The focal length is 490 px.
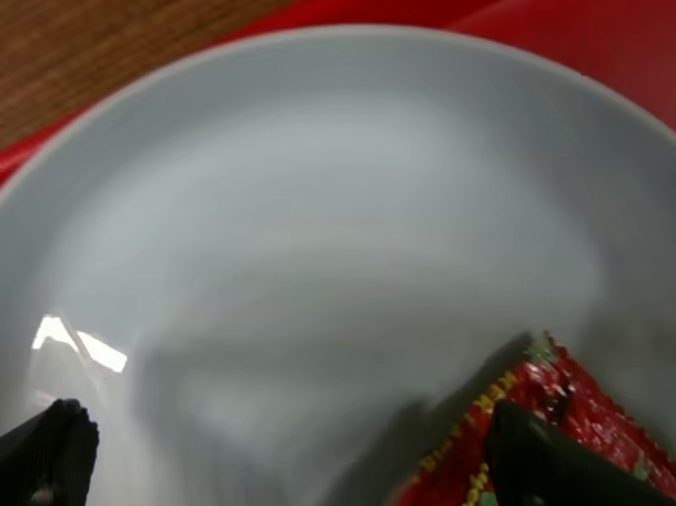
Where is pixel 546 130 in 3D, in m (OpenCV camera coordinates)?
(0.042, -0.025, 0.105)

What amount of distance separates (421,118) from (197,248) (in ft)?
0.19

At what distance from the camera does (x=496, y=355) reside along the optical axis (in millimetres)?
115

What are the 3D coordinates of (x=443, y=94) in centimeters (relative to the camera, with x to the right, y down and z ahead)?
(2.1, -3.2, 10.2)

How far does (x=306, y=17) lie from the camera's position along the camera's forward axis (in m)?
0.10

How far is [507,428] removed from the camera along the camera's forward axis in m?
0.09

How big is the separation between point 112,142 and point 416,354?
0.262 feet

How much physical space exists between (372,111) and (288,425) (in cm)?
7.3

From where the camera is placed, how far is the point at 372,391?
11.4cm

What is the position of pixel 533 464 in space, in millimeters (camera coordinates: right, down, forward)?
(31, 34, 81)

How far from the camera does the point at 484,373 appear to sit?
0.379 ft

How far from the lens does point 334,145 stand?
10.7cm

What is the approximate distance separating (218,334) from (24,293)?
4.2 cm

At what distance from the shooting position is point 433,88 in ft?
0.33

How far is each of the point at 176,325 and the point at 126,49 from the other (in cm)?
6.6

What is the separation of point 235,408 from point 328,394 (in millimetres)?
22

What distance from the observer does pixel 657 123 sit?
9.7 cm

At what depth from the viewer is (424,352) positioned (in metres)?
0.11
